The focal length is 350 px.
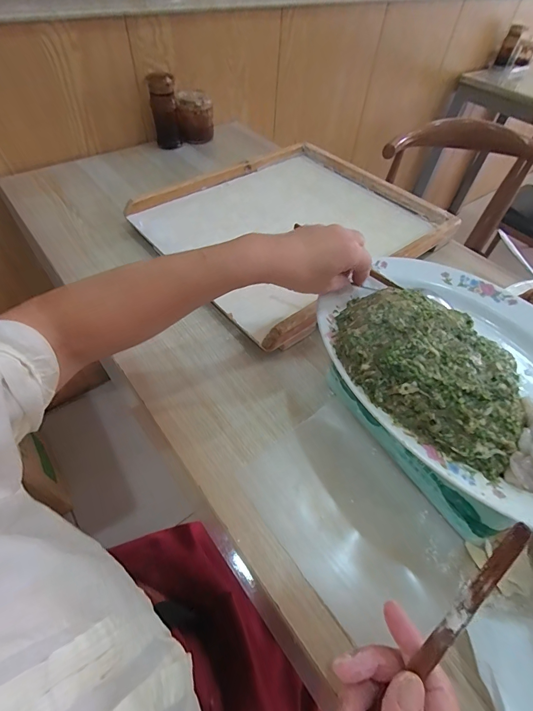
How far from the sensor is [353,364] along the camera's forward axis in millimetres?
313

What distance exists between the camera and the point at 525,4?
4.351 feet

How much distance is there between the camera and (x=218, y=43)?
77.1 cm

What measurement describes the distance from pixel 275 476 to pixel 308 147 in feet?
2.33

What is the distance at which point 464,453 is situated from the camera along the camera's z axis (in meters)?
0.27

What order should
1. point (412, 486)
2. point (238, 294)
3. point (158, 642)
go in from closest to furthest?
1. point (158, 642)
2. point (412, 486)
3. point (238, 294)

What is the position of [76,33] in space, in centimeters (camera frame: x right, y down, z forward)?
(-32.8, -55.6, 60.3)

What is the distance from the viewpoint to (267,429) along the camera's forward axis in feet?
1.31

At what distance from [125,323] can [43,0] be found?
61.5 cm

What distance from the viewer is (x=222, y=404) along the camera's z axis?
1.363 feet

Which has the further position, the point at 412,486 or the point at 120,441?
the point at 120,441

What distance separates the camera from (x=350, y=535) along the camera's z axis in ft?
1.08

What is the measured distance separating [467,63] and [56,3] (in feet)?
4.88

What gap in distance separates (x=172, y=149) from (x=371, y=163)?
3.085 ft

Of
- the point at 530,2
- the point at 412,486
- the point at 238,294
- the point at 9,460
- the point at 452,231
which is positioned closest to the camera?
the point at 9,460

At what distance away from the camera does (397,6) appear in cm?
101.8

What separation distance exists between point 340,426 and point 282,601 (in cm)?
17.9

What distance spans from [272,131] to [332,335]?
969 mm

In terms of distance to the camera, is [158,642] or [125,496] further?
[125,496]

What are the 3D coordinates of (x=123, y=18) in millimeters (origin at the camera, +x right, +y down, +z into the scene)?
(-256, -604, 625)

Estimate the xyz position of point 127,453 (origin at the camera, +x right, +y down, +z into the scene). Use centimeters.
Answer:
(-49.5, 34.8, 124.5)

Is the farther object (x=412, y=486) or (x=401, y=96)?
(x=401, y=96)

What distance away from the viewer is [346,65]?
1.06 m
